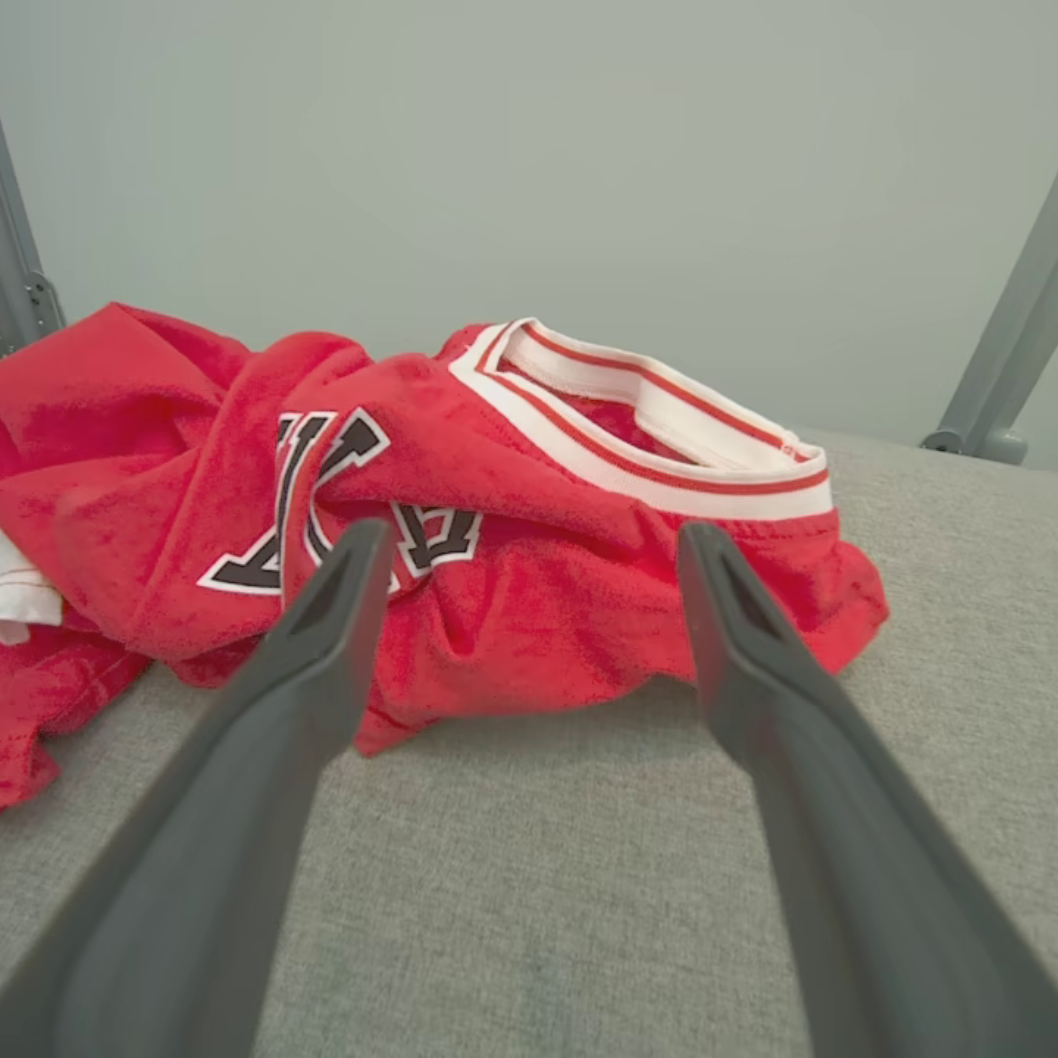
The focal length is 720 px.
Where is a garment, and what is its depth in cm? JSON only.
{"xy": [180, 460], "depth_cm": 20.8}
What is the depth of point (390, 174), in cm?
64.9
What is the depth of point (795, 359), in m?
0.67
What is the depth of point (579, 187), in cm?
62.1
